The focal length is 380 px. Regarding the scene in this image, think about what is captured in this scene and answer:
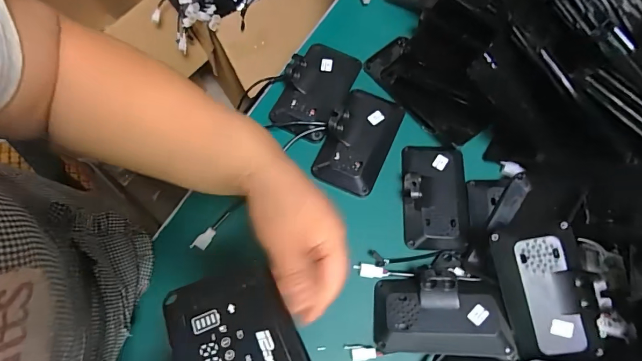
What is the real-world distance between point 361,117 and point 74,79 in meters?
0.368

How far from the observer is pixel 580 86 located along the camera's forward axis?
1.342ft

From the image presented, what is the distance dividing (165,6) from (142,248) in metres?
0.817

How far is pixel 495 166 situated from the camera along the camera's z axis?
0.566 m

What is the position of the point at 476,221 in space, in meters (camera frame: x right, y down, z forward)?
(0.214, 0.056, 0.523)

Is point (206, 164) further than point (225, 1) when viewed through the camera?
No

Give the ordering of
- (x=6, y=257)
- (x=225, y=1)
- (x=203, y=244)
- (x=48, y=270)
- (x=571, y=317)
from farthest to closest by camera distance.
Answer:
(x=225, y=1) → (x=203, y=244) → (x=571, y=317) → (x=48, y=270) → (x=6, y=257)

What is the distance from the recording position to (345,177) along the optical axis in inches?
20.98

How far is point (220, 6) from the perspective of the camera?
1062 mm

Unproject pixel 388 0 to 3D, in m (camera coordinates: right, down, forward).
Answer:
(0.115, -0.308, 0.659)

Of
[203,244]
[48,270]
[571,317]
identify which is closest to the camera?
[48,270]

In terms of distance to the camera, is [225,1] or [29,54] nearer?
[29,54]

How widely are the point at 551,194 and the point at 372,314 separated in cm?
27.5

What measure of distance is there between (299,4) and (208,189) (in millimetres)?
883

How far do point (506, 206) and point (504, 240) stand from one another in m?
0.081

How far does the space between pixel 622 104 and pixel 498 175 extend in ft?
0.606

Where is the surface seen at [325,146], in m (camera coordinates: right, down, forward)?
(0.006, -0.049, 0.554)

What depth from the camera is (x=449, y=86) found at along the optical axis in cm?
53.9

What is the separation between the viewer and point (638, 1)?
487 millimetres

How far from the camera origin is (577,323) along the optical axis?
0.416 metres

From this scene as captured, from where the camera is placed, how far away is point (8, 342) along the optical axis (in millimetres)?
226

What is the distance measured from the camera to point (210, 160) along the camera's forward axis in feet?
0.976

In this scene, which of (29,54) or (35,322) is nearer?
(35,322)
